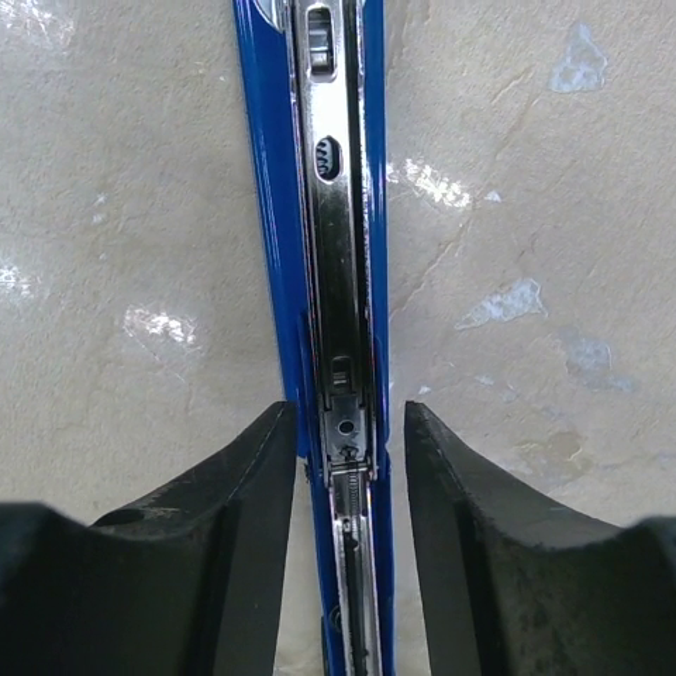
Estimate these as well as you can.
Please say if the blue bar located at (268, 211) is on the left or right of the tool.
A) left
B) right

A

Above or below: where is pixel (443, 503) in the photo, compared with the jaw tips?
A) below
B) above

A

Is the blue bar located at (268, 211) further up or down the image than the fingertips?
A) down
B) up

B

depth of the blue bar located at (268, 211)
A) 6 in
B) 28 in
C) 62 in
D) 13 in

A

